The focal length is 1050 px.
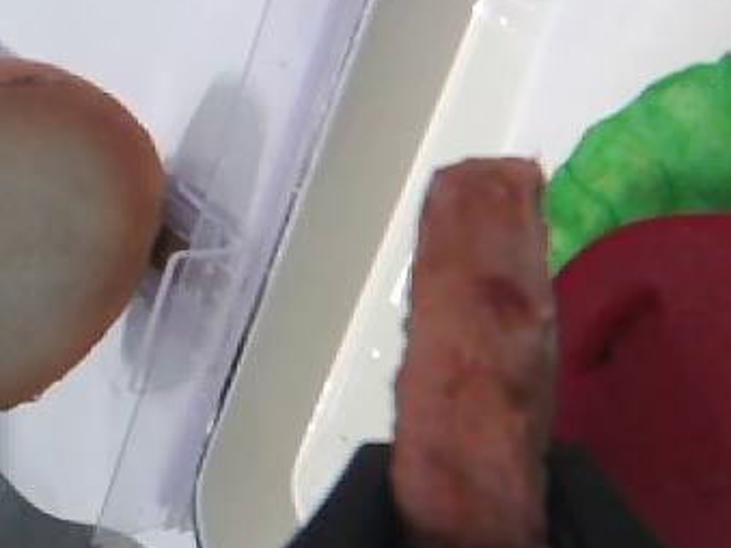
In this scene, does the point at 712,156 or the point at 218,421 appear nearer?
the point at 712,156

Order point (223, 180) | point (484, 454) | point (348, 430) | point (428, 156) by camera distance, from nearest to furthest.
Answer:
1. point (484, 454)
2. point (428, 156)
3. point (348, 430)
4. point (223, 180)

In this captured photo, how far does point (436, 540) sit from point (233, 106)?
0.204m

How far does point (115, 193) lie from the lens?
0.276m

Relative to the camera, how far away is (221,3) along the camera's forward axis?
285 millimetres

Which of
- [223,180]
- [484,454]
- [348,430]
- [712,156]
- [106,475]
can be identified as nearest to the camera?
[484,454]

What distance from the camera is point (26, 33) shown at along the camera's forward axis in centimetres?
34.4

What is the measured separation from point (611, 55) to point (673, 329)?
0.214ft

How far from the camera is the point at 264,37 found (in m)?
0.275

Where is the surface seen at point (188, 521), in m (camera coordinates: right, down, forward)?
(-0.048, 0.068, 0.296)

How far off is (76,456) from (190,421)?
0.081 meters

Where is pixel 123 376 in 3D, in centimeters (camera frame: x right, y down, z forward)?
(-7.2, 3.1, 32.7)

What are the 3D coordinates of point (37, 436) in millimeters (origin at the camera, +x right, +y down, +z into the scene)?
(-106, 53, 356)

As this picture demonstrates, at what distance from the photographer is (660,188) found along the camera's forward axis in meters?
0.179

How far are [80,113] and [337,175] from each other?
2.57 inches

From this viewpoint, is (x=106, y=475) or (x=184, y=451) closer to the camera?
(x=184, y=451)

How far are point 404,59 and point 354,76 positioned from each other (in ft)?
0.039

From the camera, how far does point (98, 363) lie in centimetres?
33.3

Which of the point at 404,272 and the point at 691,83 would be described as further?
the point at 404,272

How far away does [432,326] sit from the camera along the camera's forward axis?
10.5cm

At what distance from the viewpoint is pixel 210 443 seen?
0.856 ft

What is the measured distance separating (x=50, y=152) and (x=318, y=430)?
0.304 ft

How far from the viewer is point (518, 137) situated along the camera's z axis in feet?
0.737
